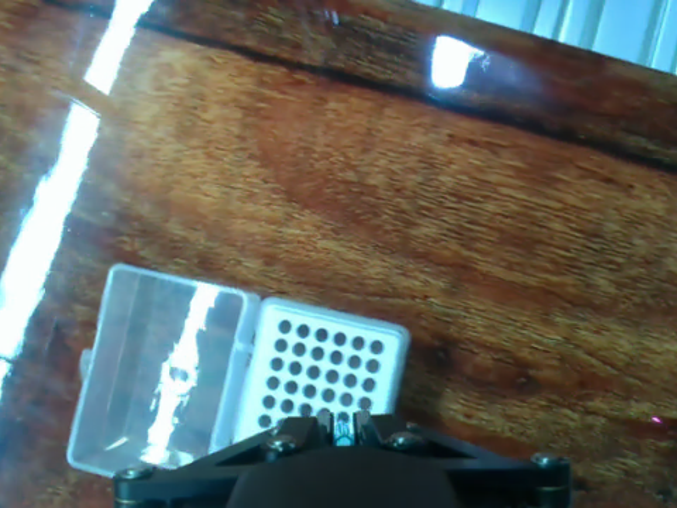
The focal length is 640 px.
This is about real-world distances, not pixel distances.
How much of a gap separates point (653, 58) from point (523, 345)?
0.205 m

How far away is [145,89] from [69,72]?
0.052 meters

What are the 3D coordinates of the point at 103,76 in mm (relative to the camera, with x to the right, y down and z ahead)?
(-155, -117, 425)

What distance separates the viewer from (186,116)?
421 mm

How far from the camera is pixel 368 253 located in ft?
1.350

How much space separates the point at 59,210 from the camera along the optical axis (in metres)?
0.421

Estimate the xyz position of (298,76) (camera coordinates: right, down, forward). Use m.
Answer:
(-0.026, -0.117, 0.419)

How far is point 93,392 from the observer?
408 mm

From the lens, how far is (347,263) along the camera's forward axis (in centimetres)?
41.2

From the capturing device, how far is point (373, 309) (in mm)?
410

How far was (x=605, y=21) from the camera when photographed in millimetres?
414

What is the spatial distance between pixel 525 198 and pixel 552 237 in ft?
0.100

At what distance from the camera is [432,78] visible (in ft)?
1.362

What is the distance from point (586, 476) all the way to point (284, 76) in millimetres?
320

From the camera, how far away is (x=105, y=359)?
0.409 meters

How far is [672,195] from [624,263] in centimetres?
5.3

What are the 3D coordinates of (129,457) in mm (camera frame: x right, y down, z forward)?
(-132, 129, 410)

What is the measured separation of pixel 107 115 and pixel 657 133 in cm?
35.8
